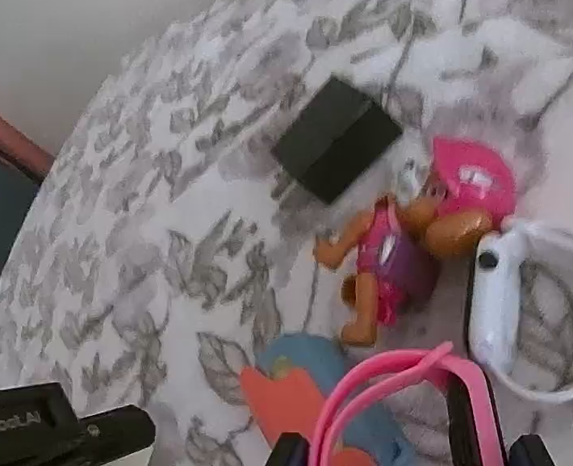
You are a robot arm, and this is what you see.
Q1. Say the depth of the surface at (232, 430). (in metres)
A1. Approximately 0.206 metres.

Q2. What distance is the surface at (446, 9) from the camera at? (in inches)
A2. Its depth is about 10.2 inches.

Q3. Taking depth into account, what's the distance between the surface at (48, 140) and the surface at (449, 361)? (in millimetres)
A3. Close to 1573 millimetres.

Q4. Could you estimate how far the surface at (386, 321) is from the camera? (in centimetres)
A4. 16.5 centimetres, roughly.

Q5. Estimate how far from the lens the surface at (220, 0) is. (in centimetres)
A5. Its depth is about 57.4 centimetres.

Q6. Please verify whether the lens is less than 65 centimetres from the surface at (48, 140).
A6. no

